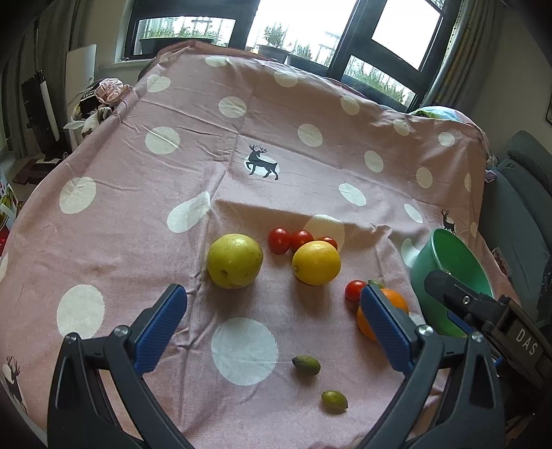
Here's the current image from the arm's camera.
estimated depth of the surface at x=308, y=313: 21 cm
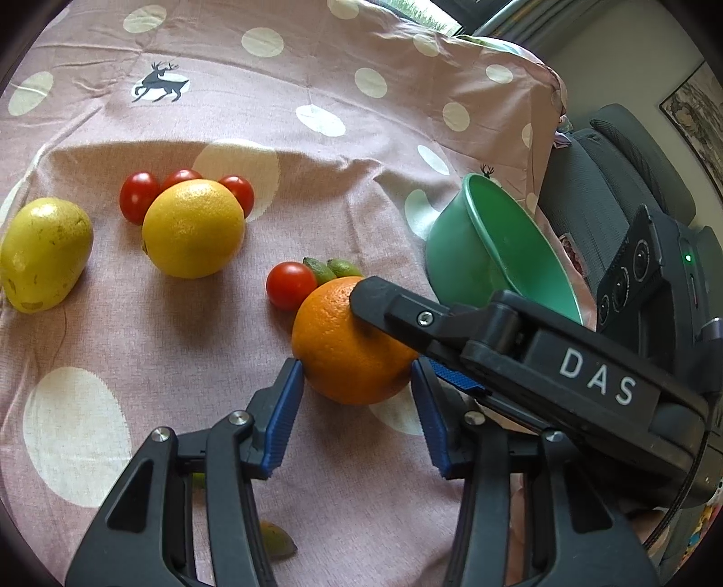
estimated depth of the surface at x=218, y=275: 14 cm
